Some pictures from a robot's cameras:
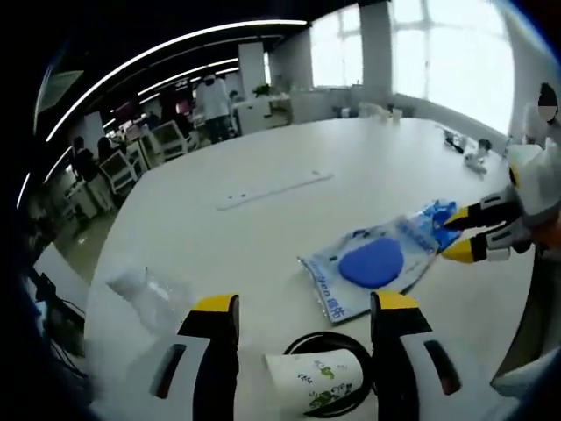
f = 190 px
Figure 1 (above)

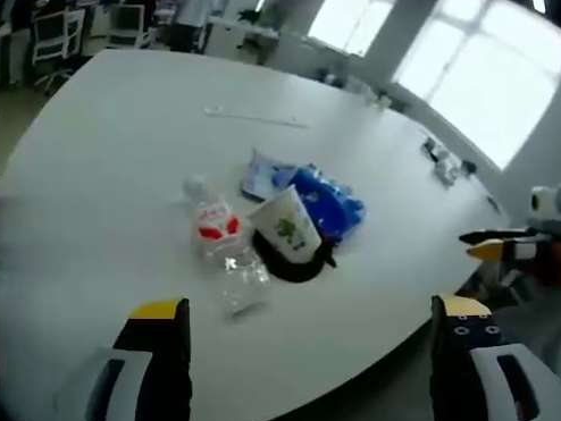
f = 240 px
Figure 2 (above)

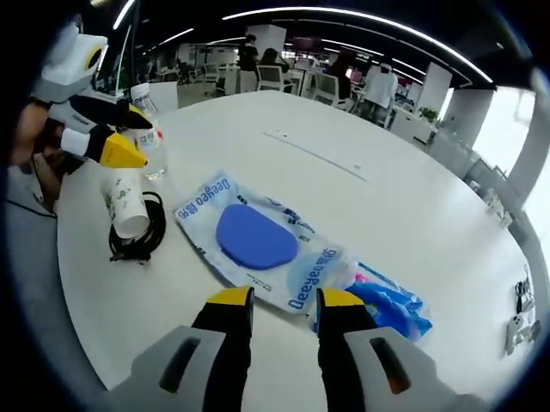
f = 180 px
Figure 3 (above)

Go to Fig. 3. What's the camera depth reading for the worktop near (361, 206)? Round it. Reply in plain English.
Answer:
It's roughly 30 centimeters from the lens.
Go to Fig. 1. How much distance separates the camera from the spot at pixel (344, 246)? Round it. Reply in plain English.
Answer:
Depth: 29 centimeters.
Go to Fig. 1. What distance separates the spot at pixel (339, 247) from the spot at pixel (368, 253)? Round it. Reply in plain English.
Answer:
Straight line: 5 centimeters.
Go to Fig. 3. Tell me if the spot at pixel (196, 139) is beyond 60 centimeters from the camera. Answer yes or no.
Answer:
No.
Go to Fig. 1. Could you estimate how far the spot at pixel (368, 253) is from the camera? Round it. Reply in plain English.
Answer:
27 centimeters.
